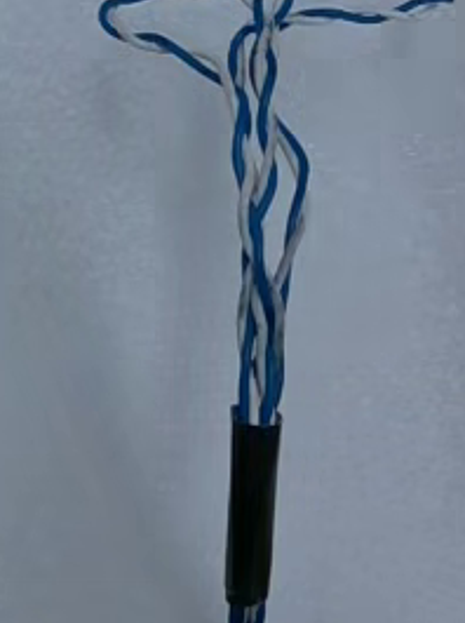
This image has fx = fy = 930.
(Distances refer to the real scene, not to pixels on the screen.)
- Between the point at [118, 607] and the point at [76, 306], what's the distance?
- 5.3 centimeters.
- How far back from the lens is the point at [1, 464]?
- 15.3 centimeters.
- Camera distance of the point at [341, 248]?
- 14.9 centimeters.
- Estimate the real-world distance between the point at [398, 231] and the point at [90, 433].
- 5.9 centimeters.
